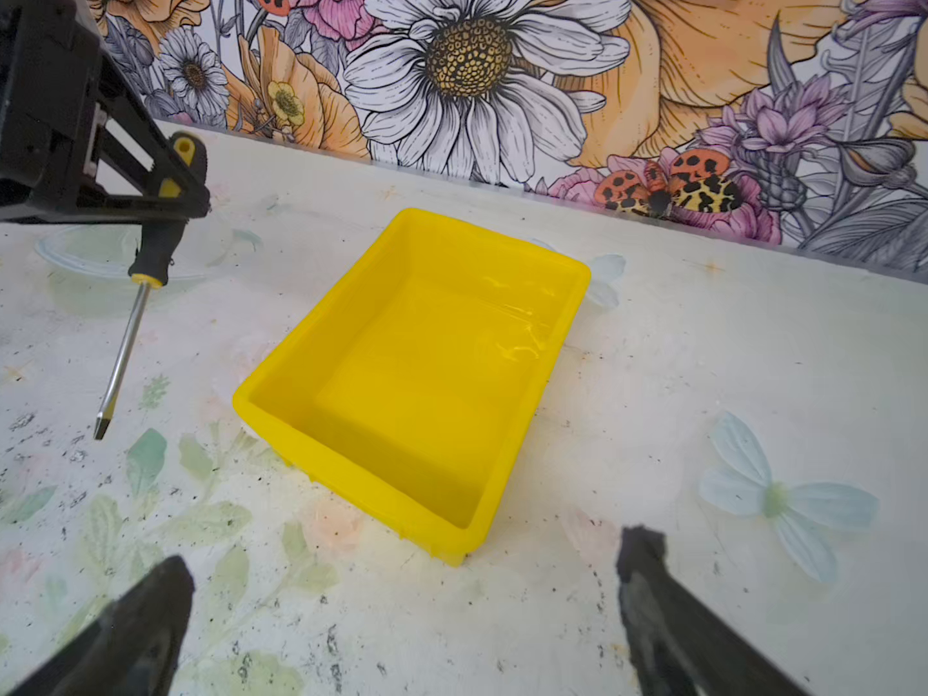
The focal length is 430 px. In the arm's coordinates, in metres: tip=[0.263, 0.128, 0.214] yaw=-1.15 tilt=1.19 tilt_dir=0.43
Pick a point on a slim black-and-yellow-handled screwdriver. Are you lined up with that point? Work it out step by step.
Slim black-and-yellow-handled screwdriver: at (160, 235)
Spot straight below the gripper: (413, 675)
Offset right in the picture ≈ -0.126 m
Offset up in the picture ≈ 0.161 m
Picture right, in the arm's axes = (cos(yaw), sin(yaw)) = (cos(-1.15), sin(-1.15)) = (0.408, -0.913)
Picture up, in the arm's axes = (-sin(yaw), cos(yaw)) = (0.913, 0.408)
Move = offset right × picture right + offset up × picture up = -0.126 × (0.408, -0.913) + 0.161 × (0.913, 0.408) = (0.096, 0.181) m
Target = tip + move = (0.263, 0.128) + (0.096, 0.181) = (0.359, 0.309) m
Distance to move = √(0.096² + 0.181²) = 0.205 m
Lined up (within 0.02 m)? 0.205 ≥ 0.02, so no
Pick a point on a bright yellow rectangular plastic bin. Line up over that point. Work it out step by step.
Bright yellow rectangular plastic bin: at (392, 398)
Spot straight below the gripper: (413, 675)
Offset right in the picture ≈ -0.014 m
Offset up in the picture ≈ 0.175 m
Picture right, in the arm's axes = (cos(yaw), sin(yaw)) = (cos(-1.15), sin(-1.15)) = (0.408, -0.913)
Picture up, in the arm's axes = (-sin(yaw), cos(yaw)) = (0.913, 0.408)
Move = offset right × picture right + offset up × picture up = -0.014 × (0.408, -0.913) + 0.175 × (0.913, 0.408) = (0.154, 0.084) m
Target = tip + move = (0.263, 0.128) + (0.154, 0.084) = (0.417, 0.212) m
Distance to move = √(0.154² + 0.084²) = 0.175 m
Lined up before moving (within 0.02 m)? 0.175 ≥ 0.02, so no
